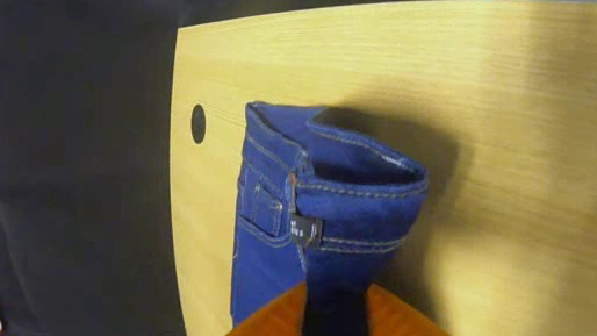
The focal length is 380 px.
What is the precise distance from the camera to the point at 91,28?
43.9 centimetres

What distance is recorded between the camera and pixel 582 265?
12.0cm

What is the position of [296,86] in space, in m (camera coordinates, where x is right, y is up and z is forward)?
(-0.002, 0.071, 0.283)

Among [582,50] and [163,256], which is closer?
[582,50]

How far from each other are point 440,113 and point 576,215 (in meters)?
0.090

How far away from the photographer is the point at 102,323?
1.857 ft

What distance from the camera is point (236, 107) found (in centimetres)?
37.2

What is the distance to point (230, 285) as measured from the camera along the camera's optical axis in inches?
17.11

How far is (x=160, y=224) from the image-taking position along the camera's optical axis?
24.25 inches

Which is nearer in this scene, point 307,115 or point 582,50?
point 582,50

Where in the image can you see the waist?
[331,194]

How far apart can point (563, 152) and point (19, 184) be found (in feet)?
1.945

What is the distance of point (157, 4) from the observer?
0.497 meters

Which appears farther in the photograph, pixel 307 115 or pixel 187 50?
pixel 187 50

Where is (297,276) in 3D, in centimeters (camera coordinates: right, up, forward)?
(-0.2, -9.9, 28.8)

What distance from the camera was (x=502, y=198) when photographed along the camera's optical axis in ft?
0.502

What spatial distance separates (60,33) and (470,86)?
0.512 metres

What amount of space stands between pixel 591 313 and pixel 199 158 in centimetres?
44.9
